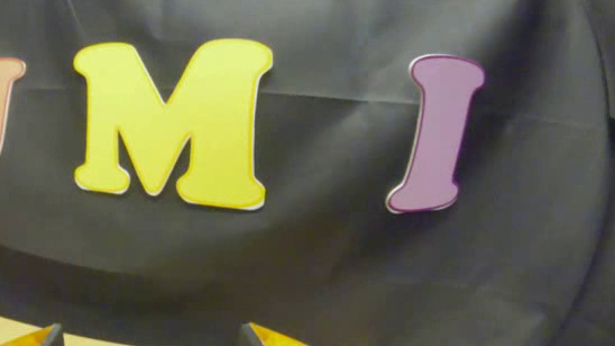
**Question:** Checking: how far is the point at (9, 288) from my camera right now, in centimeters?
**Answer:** That's 52.8 cm.

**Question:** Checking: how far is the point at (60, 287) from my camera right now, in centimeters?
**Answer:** That's 55.1 cm.

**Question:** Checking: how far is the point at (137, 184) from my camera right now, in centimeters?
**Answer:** That's 56.4 cm.

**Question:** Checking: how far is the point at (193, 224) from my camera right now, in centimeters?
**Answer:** That's 58.4 cm.

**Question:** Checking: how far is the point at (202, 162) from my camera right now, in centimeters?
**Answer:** That's 57.1 cm.

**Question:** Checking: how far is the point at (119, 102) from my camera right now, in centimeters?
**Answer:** That's 54.3 cm.

